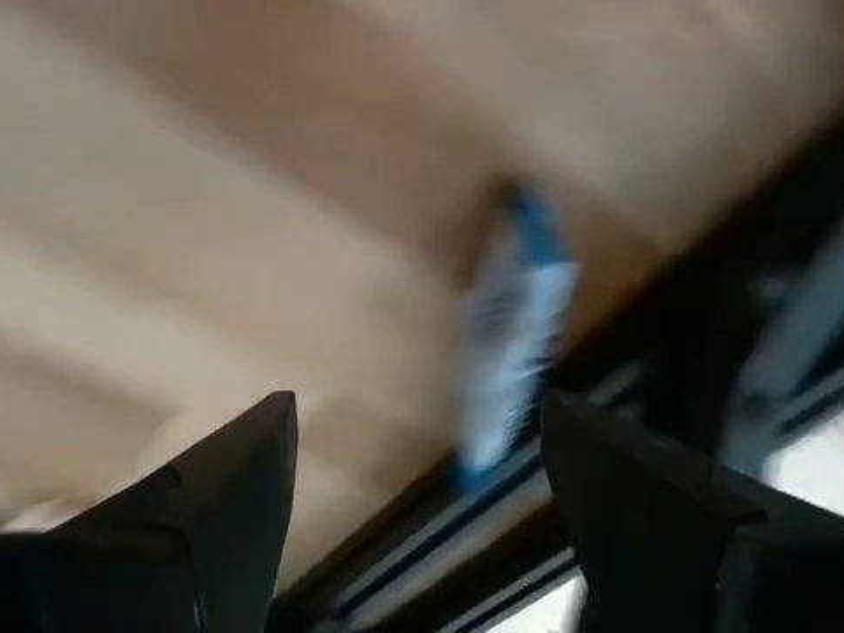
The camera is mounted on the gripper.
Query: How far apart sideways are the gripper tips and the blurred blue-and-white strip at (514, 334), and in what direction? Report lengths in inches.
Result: Roughly 1.0 in right.
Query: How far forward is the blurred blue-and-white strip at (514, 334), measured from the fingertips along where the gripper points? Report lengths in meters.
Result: Estimated 0.035 m.
